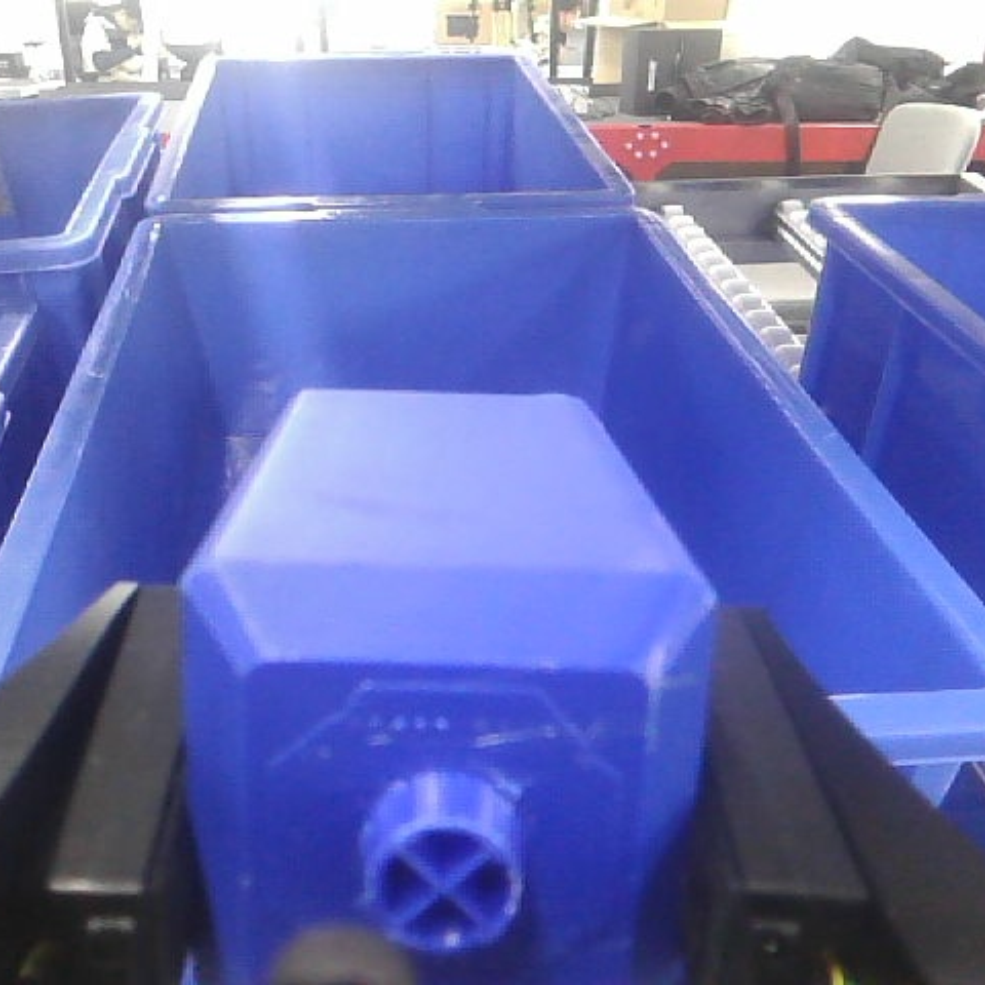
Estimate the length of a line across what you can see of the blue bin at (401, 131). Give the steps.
Real size ≈ 34.2 cm
Endpoints: (174, 136), (586, 128)
Apparent size = sqrt((586 - 174)^2 + (136 - 128)^2) = 412 px
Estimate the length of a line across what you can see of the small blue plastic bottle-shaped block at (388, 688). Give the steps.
Real size ≈ 4.1 cm
Endpoints: (187, 688), (706, 688)
Apparent size = 706 - 187 = 519 px
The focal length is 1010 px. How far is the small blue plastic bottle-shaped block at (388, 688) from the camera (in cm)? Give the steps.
Depth = focal length * real size / apparent size = 1010 * 4.1 / 519 = 8.0 cm
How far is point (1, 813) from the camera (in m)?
0.07
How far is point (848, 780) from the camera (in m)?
0.08
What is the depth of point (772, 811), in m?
0.08
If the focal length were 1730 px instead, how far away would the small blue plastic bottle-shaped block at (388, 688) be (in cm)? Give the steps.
Depth = focal length * real size / apparent size = 1730 * 4.1 / 519 = 13.7 cm
